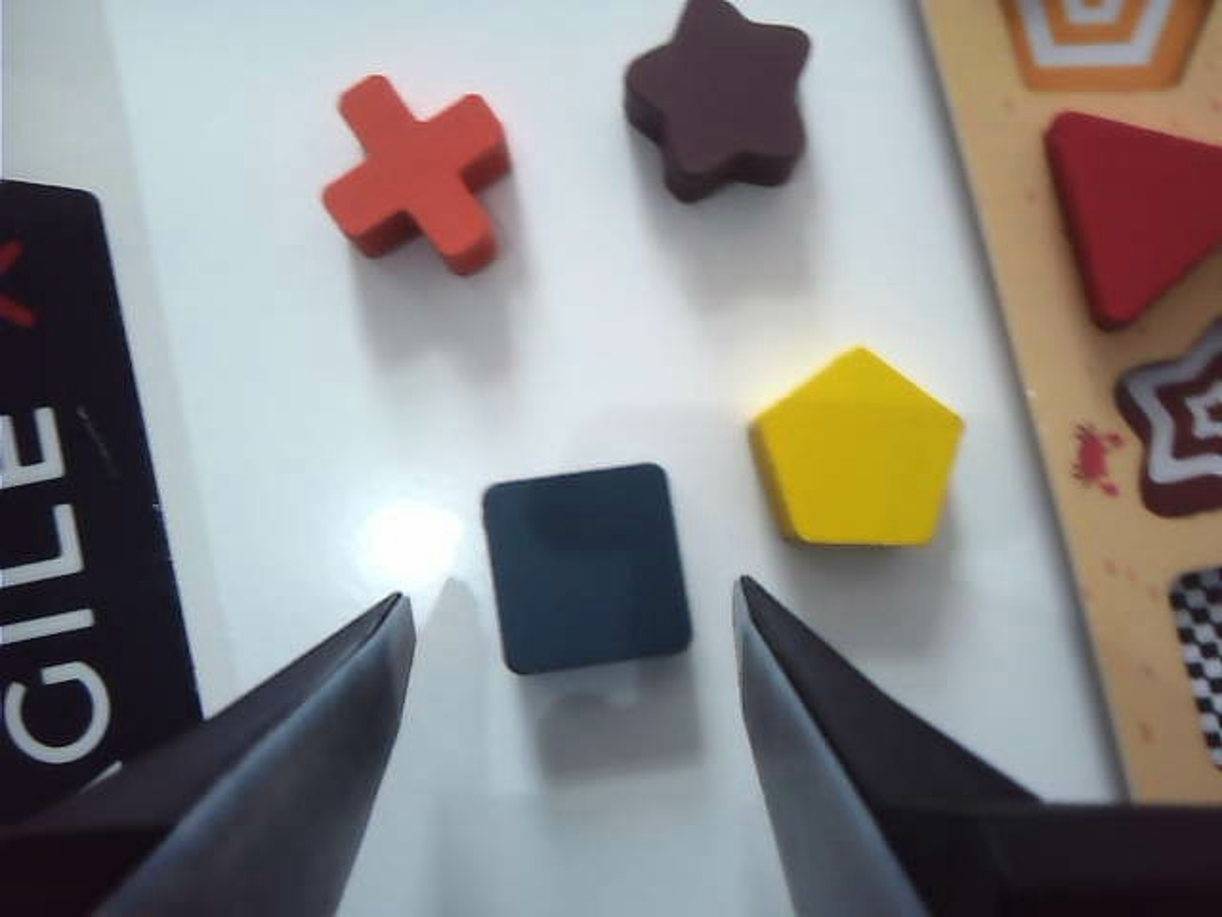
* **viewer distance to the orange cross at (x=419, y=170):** 14.9 centimetres.
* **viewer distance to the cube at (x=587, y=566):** 14.5 centimetres.
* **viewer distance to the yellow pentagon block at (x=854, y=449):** 14.8 centimetres.
